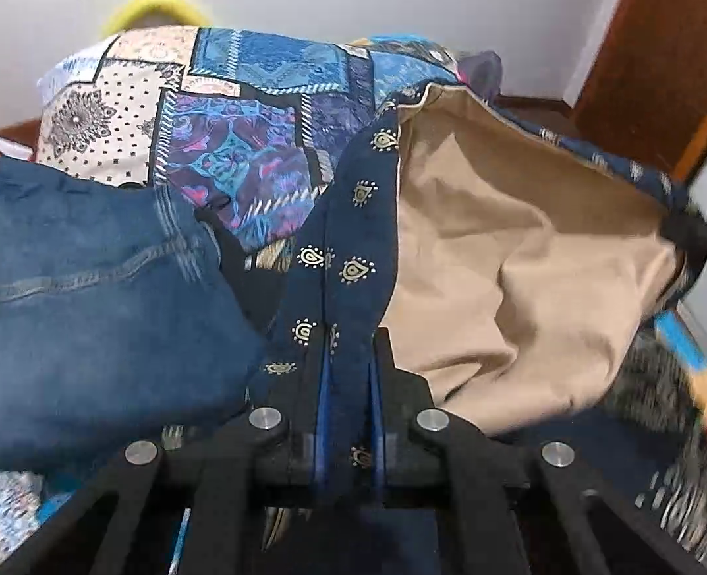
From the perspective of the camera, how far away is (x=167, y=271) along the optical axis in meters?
0.280

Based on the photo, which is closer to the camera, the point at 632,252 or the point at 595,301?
the point at 595,301

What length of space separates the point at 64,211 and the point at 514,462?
368 mm

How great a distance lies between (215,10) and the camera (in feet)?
3.352

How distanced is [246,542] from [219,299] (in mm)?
229

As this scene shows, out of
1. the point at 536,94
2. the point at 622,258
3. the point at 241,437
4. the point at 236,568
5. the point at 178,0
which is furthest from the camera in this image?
the point at 536,94

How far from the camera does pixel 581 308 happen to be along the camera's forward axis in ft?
0.529

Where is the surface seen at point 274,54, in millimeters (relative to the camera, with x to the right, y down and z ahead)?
(-131, -376, 573)

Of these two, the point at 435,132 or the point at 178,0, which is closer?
the point at 435,132

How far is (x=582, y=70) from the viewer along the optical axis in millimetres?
1741

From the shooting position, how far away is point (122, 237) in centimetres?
29.5

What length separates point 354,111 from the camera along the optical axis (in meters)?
0.566

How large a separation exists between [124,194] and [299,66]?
0.381 meters

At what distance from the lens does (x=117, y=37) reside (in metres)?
0.455

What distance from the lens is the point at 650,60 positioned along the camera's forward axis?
132.7 centimetres

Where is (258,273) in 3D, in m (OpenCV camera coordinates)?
(-0.083, -0.011, 0.350)

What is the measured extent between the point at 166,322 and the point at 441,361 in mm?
199

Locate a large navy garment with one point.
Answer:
(350, 237)
